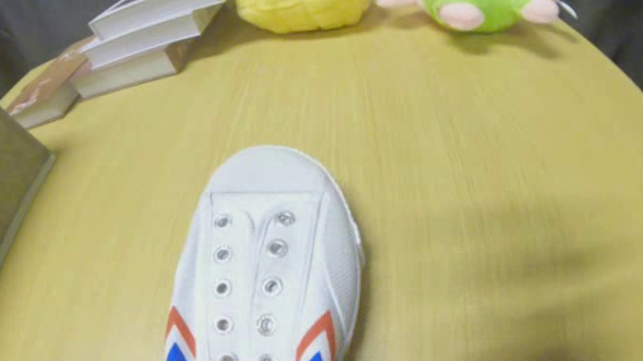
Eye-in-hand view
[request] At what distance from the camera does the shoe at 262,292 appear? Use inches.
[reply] approximately 6.0 in
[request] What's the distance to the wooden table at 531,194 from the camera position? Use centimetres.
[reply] approximately 21.4 cm
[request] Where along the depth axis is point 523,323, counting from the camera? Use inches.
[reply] approximately 6.2 in
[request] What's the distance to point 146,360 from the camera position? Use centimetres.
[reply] approximately 17.3 cm
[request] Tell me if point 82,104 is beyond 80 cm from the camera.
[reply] no
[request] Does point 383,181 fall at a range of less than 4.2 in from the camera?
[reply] no
